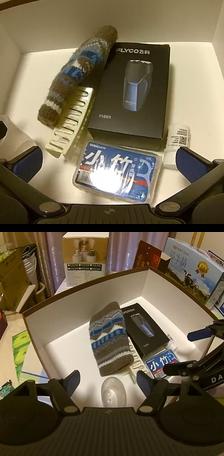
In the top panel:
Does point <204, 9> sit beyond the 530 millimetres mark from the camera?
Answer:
No.
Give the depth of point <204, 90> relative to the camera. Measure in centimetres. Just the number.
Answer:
26.3
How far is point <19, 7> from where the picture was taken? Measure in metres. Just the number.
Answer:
0.248
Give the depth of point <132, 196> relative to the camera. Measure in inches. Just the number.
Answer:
7.5
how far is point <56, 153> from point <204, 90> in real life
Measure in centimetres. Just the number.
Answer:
20.8
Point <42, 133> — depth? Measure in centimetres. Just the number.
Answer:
26.9
